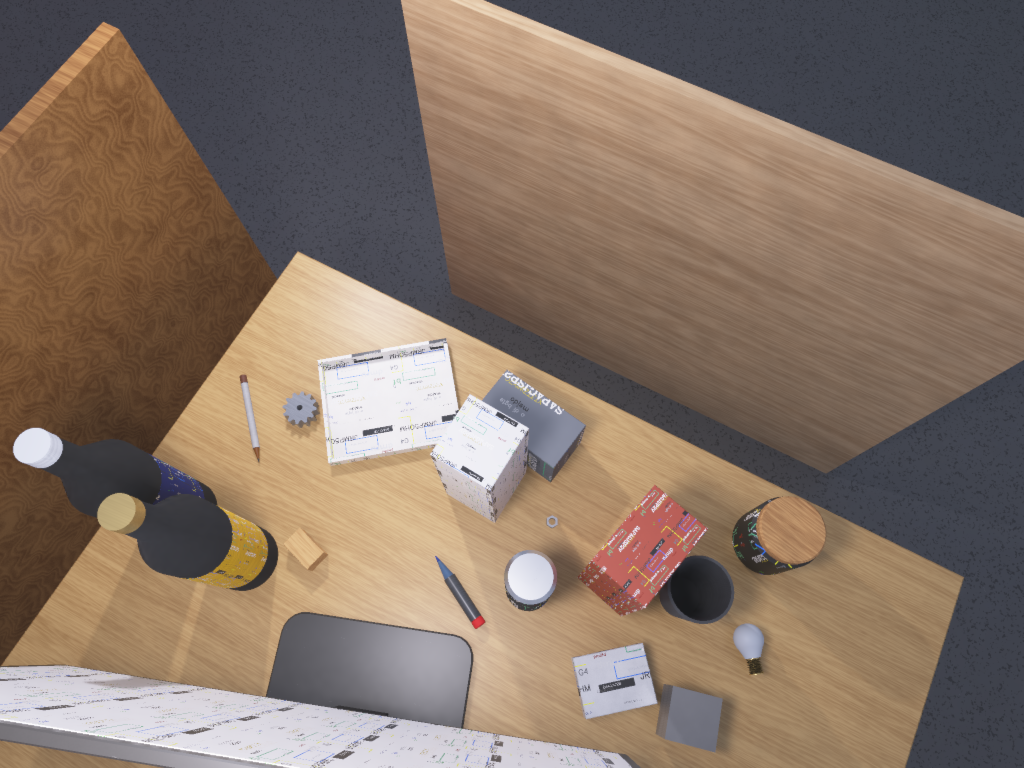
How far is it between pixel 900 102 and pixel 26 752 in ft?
7.481

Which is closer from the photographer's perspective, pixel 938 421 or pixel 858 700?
pixel 858 700

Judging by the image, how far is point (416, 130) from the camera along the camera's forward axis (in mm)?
1949

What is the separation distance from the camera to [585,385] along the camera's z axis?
1.700 m

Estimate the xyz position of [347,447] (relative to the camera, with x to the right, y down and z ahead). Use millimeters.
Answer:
(-204, 79, 910)

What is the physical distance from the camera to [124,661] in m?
0.828

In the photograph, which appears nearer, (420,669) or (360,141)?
(420,669)

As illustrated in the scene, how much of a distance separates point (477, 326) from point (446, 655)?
1.031 m

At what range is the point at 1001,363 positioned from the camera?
102.4 centimetres

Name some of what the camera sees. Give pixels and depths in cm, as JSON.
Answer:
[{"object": "marker", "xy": [461, 596], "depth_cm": 83.7}, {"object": "cup", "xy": [698, 591], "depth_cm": 84.7}]

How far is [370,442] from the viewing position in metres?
0.912

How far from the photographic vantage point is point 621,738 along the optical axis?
2.624 ft

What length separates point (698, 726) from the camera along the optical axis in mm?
756

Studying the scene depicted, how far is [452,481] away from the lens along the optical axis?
0.784 m

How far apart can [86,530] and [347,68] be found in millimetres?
1459

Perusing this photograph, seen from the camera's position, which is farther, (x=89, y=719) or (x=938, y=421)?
(x=938, y=421)

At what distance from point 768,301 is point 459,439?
2.190 ft

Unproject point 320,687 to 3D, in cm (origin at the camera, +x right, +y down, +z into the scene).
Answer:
(-21.1, 33.4, 80.9)
